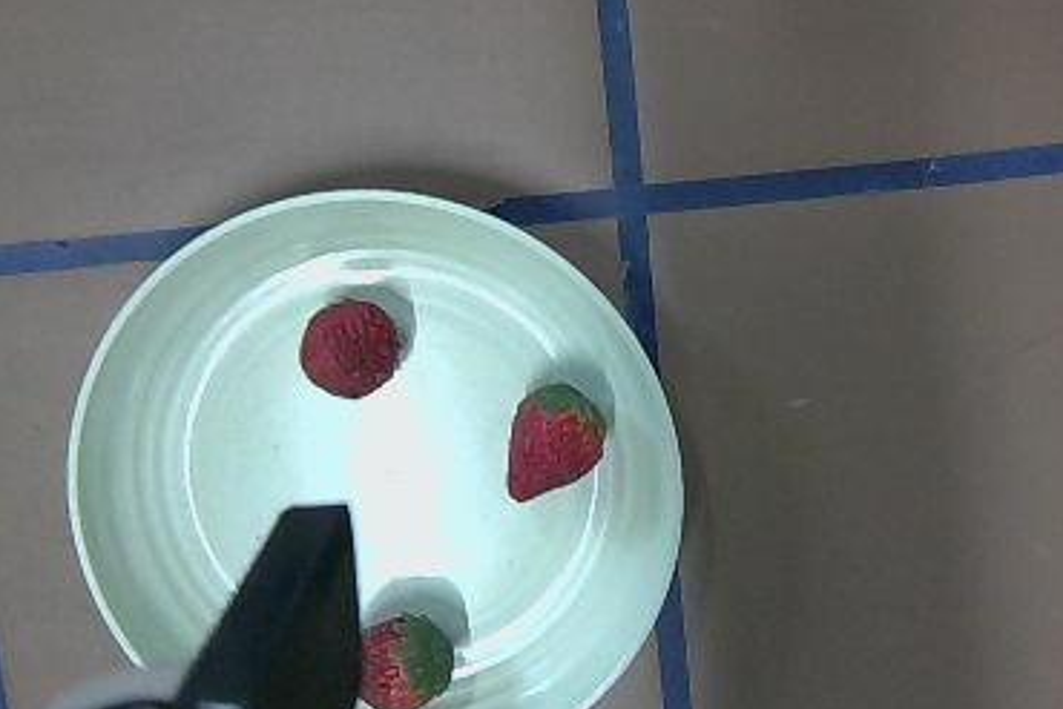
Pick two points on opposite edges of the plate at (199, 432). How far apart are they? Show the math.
True size: about 19.7 cm
Opposite edges: (112, 323), (648, 629)
Size in pixels = sqrt((648 - 112)^2 + (629 - 323)^2) = 617 px
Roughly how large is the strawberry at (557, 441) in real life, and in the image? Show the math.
True size: about 3.2 cm
Opposite edges: (557, 383), (557, 486)
Size in pixels = 486 - 383 = 103 px
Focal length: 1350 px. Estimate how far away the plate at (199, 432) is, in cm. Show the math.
Depth = focal length * true size / size in pixels = 1350 * 19.7 / 617 = 43.1 cm
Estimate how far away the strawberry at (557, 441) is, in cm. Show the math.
Depth = focal length * true size / size in pixels = 1350 * 3.2 / 103 = 41.9 cm
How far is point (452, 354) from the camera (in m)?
0.441
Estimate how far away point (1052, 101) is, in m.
0.436
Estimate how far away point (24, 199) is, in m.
0.439
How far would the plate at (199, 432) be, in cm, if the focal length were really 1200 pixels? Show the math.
Depth = focal length * true size / size in pixels = 1200 * 19.7 / 617 = 38.3 cm
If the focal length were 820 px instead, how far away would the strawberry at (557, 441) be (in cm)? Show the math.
Depth = focal length * true size / size in pixels = 820 * 3.2 / 103 = 25.5 cm
